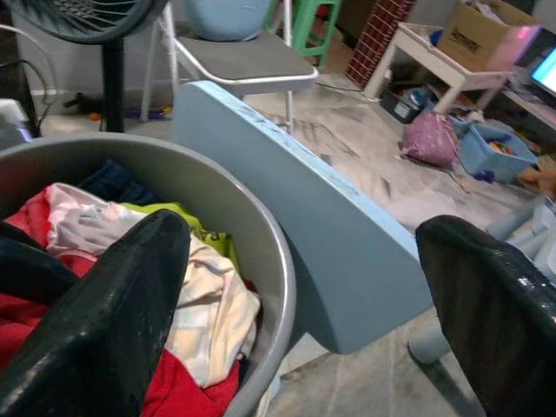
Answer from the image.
* **the surface at 446,313 depth value:** 8.9 centimeters.
* **the surface at 408,396 vs the surface at 140,150 nearer:** The surface at 140,150.
* **est. distance the surface at 231,62 to the surface at 408,396:** 106.1 centimeters.
* **distant one of the surface at 154,201, the surface at 231,62:** The surface at 231,62.
